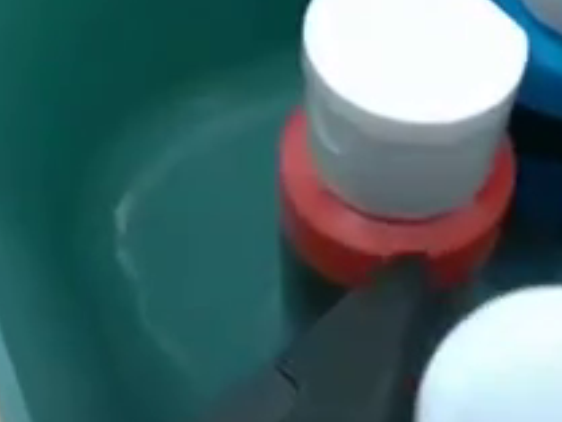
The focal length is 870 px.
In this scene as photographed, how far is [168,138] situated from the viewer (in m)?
0.210

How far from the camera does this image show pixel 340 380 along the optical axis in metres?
0.073

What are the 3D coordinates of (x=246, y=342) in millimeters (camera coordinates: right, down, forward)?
(-6, 27, 189)

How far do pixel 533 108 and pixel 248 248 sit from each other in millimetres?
82

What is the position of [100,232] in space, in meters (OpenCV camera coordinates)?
(-0.036, 0.004, 0.196)

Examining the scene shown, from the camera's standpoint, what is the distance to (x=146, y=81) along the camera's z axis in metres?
0.200

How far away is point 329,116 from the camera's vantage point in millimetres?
107

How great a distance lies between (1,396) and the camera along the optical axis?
106mm

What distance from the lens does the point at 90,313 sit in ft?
0.580

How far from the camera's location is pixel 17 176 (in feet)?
0.533

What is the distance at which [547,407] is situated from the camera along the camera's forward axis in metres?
0.079

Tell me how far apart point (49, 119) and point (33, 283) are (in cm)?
4.8

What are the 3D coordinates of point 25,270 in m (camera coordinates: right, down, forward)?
(-0.036, 0.008, 0.139)

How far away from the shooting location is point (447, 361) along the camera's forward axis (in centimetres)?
8.3

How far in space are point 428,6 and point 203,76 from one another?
0.367 feet

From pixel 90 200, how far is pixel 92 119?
17 mm

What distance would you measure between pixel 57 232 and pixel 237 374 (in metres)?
0.045
